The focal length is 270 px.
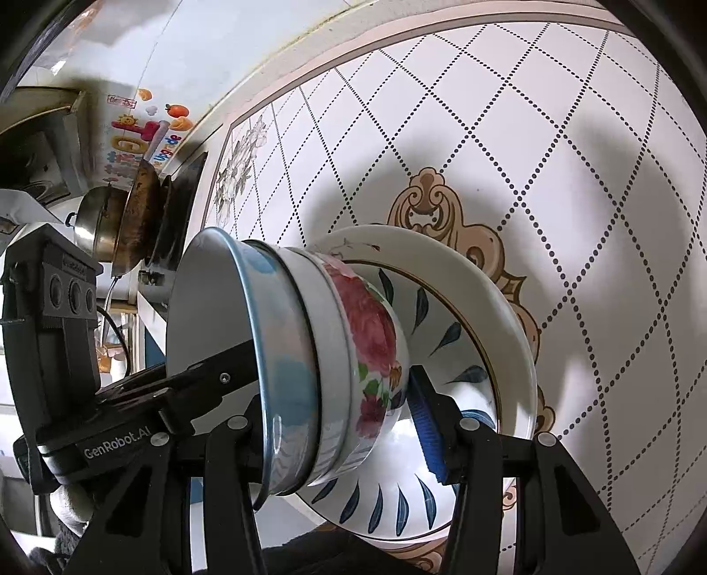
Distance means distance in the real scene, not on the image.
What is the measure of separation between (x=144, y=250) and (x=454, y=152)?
615 millimetres

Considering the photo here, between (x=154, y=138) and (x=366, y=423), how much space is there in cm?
81.5

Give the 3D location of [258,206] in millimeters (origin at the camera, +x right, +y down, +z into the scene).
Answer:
(-110, -112, 291)

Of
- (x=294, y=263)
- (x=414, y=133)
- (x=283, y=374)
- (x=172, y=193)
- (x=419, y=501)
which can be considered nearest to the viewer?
(x=283, y=374)

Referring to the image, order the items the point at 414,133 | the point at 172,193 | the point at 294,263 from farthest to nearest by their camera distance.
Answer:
the point at 172,193 → the point at 414,133 → the point at 294,263

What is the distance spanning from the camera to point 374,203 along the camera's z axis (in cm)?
18.9

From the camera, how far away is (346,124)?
214 mm

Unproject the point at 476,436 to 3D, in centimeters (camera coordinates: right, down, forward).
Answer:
(3.7, 4.0, 7.0)

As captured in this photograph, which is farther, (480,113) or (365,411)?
(480,113)

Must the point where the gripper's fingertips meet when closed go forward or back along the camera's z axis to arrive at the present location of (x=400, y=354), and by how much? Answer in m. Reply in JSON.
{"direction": "back", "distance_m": 0.023}

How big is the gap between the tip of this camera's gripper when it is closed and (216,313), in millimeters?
87

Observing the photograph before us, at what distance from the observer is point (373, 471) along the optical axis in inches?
6.19

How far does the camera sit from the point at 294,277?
8.6 cm

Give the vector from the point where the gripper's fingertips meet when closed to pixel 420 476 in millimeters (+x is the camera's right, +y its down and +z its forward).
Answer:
(39, 68, 9)

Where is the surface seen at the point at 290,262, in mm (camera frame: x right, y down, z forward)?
(-22, -14, 91)

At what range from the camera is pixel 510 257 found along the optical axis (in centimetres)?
13.0

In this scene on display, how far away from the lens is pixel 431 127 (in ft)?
0.531

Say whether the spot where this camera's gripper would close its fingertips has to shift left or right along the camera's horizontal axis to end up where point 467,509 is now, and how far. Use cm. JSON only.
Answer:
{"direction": "right", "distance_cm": 2.4}

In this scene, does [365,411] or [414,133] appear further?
[414,133]

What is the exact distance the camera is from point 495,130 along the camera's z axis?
133mm

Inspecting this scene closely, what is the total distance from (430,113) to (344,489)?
280mm

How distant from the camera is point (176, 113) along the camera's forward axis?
389mm

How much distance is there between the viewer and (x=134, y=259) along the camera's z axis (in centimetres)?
46.3

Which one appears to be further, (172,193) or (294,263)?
(172,193)

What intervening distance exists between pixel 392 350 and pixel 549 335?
0.286 feet

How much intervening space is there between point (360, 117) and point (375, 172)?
6.8cm

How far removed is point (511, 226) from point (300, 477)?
0.510ft
